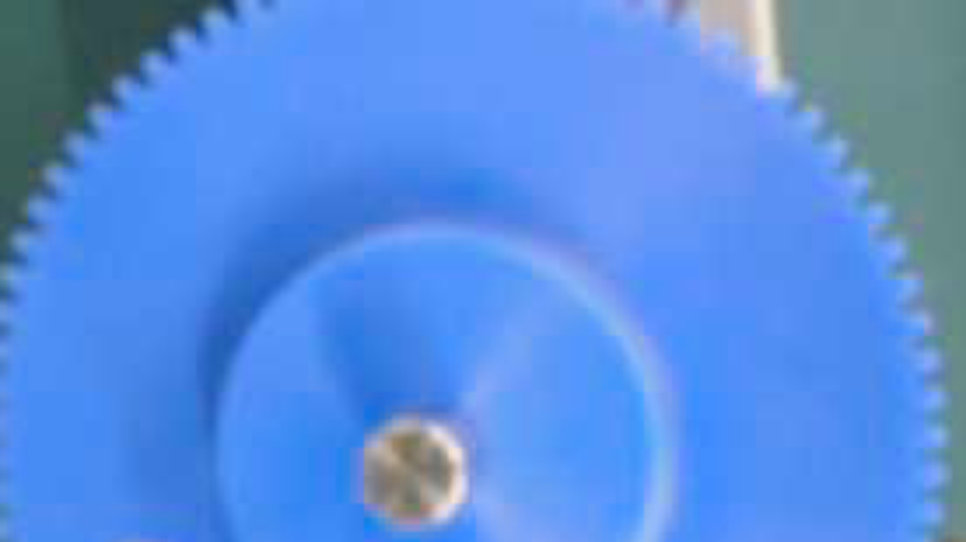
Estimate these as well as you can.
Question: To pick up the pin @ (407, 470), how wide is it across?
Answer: 11 millimeters.

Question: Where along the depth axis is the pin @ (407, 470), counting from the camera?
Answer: 243 millimeters.

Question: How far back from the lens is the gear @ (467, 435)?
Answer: 254 millimeters.

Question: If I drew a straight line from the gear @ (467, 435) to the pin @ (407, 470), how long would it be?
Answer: 13 millimeters.

